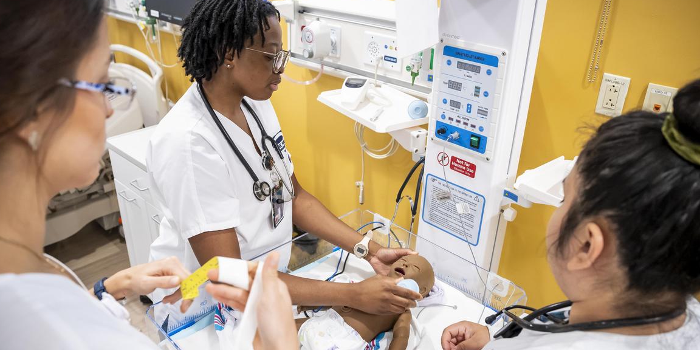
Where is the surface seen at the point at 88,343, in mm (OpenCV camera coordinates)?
(-319, 206, 598)

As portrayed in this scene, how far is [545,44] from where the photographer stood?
160 cm

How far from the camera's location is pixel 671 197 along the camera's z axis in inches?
27.9

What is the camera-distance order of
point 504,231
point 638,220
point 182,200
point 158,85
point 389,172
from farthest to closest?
point 158,85
point 389,172
point 504,231
point 182,200
point 638,220

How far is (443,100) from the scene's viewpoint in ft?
4.97

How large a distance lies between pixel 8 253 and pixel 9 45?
26cm

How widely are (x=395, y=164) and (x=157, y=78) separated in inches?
62.8

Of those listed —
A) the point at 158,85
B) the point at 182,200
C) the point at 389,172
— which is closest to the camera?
the point at 182,200

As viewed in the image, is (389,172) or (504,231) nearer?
(504,231)

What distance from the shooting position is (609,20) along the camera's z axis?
57.1 inches

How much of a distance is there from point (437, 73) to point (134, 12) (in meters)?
2.38

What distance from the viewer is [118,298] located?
1.05 metres

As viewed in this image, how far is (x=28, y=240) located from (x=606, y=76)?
151 centimetres

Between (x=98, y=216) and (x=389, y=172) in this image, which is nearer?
(x=389, y=172)

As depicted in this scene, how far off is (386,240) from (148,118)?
2006 millimetres

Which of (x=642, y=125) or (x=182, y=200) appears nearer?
(x=642, y=125)

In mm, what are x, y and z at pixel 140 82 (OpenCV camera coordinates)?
(-1290, -566, 3010)

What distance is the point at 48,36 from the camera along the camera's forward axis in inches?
22.4

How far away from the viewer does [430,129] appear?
1581mm

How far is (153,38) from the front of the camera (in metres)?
3.09

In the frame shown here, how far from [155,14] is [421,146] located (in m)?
1.78

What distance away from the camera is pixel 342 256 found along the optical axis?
176cm

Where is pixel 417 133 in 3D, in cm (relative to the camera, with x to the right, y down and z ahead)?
(24, -14, 174)
